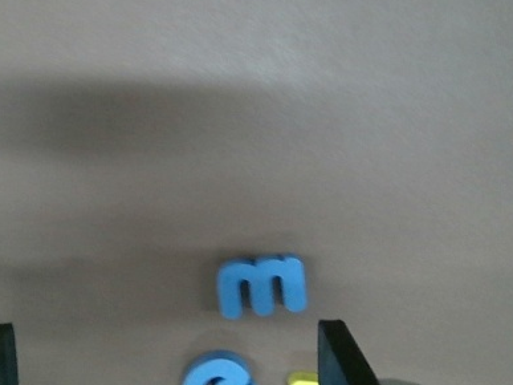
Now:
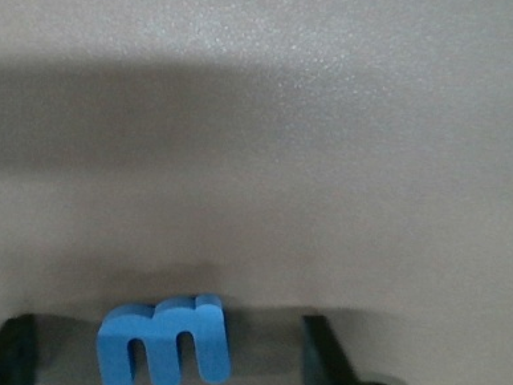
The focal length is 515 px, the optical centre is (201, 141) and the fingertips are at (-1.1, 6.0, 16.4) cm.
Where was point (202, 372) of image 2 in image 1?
[287, 304]
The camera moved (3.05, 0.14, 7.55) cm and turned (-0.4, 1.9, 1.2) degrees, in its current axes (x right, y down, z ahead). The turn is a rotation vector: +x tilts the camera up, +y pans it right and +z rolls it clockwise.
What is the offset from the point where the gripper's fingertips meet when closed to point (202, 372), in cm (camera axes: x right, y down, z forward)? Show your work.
Match in image 1: (287, 304)
Lens distortion: small
Corrected for the turn = (287, 304) rotated by (0.4, -1.9, -1.2) degrees = (273, 298)
Parallax in y = 298 − 372 = -74 px
Pixels from centre = 298 − 141 = 157 px
Depth = (focal length × move down − pixels from centre × move ahead) / parallax = (515 × 0.14 − 157 × 7.55) / (-74) = (72.1 − 1185.35) / (-74) = -1113.25 / (-74) = 15.0 cm
Right of the camera = (x − centre x) × depth / focal length = (202 − 201) × 15.0 / 515 = 0.0 cm
Down from the camera = (y − centre y) × depth / focal length = (372 − 141) × 15.0 / 515 = 6.7 cm
From the fingertips = (right, down, depth) − fingertips = (0.0, 6.7, 15.0) − (-1.1, 6.0, 16.4) = (1.1, 0.7, -1.4) cm
Would the fingertips close on that exact spot? yes
